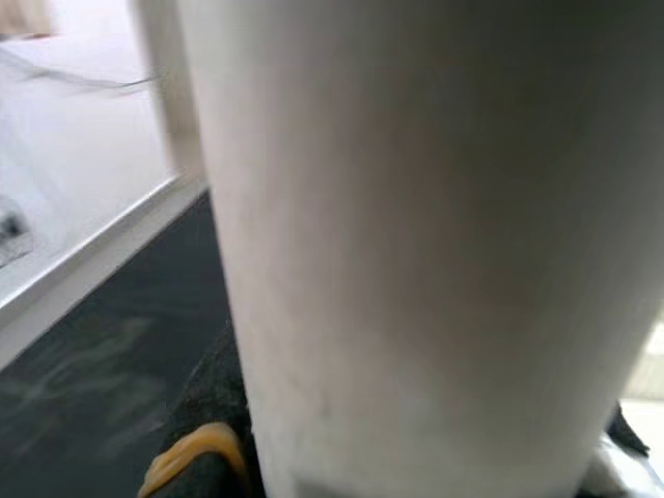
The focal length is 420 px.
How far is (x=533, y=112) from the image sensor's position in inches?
1.52

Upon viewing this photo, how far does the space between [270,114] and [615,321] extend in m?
0.05

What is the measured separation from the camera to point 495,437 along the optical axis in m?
0.06

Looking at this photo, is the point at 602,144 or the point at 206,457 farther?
the point at 206,457

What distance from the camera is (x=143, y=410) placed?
22.1 cm

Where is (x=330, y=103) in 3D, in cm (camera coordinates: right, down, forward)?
(0.0, -1.4, 4.2)

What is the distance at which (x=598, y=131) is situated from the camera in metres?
0.04

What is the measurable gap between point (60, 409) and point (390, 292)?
24.5 centimetres

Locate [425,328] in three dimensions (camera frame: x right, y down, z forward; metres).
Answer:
(0.011, 0.010, 0.049)

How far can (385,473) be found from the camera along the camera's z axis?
0.06 m

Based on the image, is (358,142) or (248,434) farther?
(248,434)

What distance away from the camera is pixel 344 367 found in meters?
0.05

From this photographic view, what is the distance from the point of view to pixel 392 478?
62 millimetres

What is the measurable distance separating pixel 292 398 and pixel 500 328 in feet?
0.10

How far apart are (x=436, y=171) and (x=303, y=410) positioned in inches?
1.52

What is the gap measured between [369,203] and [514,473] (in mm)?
46

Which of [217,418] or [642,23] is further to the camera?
[217,418]

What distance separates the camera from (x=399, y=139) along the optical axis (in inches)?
1.64

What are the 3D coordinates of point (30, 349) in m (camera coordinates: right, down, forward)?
(-0.190, 0.067, 0.262)

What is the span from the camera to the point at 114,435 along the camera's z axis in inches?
8.18

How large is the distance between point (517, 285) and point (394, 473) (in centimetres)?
3.6
